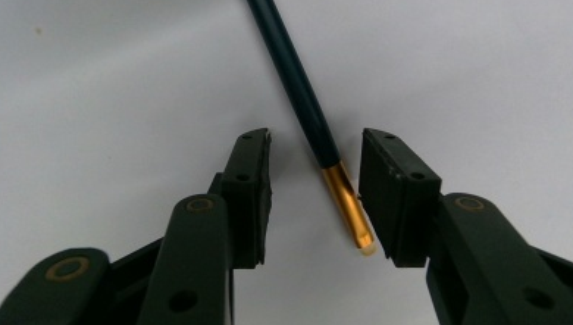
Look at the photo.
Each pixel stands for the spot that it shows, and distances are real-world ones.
[INFO] the point at (x=346, y=193) → the point at (x=318, y=22) length: 5.7 cm
[INFO] the point at (x=323, y=193) → the point at (x=110, y=97) length: 7.6 cm
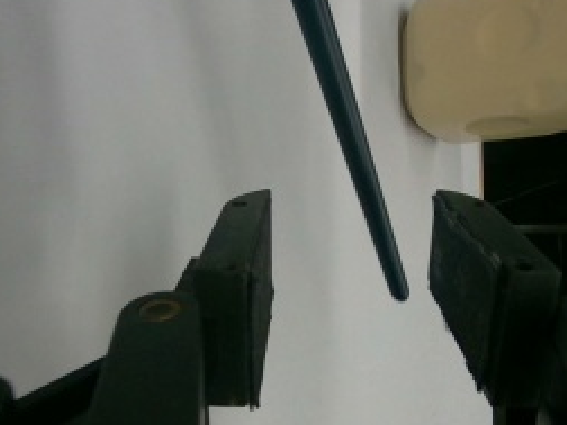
[INFO] the point at (x=192, y=315) → the point at (x=131, y=142) length: 8.0 cm
[INFO] the point at (x=563, y=230) → the point at (x=201, y=102) length: 160.8 cm
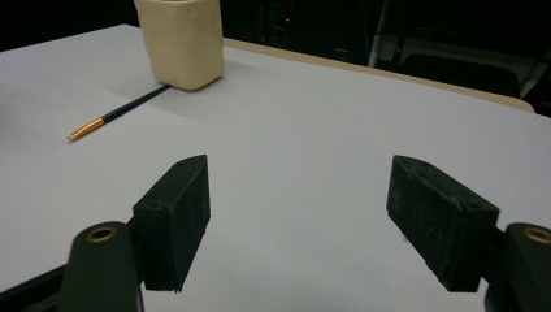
[INFO] the point at (x=451, y=193) → the point at (x=116, y=159) length: 27.8 cm
[INFO] the point at (x=512, y=183) → the point at (x=148, y=152) length: 34.3 cm
